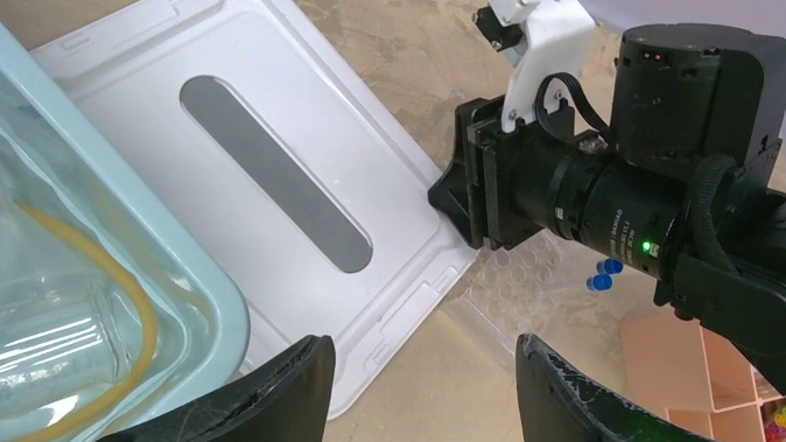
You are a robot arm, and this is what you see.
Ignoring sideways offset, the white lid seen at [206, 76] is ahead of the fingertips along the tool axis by 9.4 in.
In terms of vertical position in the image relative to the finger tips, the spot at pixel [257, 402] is further down.
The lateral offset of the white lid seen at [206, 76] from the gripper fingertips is 6.2 in to the left.
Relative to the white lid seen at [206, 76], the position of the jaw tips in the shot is lower.
